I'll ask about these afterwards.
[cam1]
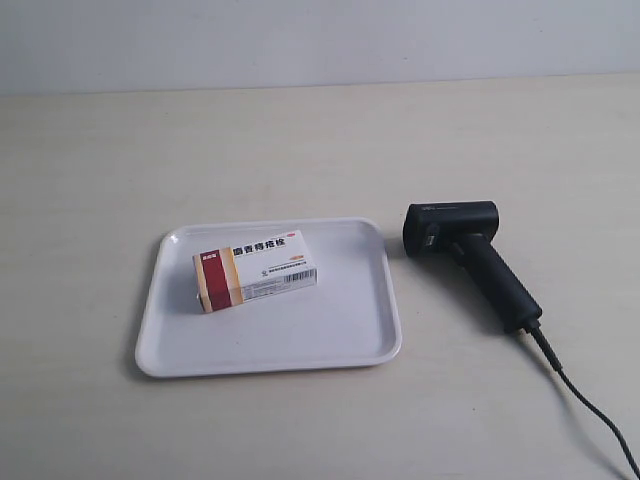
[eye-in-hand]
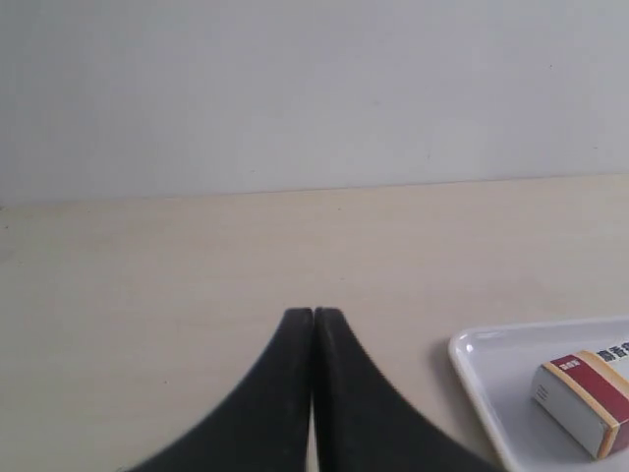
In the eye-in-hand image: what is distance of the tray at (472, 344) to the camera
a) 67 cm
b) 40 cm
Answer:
b) 40 cm
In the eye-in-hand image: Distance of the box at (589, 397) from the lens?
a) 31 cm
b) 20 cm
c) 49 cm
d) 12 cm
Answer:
a) 31 cm
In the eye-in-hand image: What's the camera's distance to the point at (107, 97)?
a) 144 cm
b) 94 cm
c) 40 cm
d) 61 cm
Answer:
d) 61 cm
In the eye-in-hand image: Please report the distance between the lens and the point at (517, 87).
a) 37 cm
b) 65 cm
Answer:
b) 65 cm
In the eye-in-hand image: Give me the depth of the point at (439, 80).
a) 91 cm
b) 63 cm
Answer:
b) 63 cm
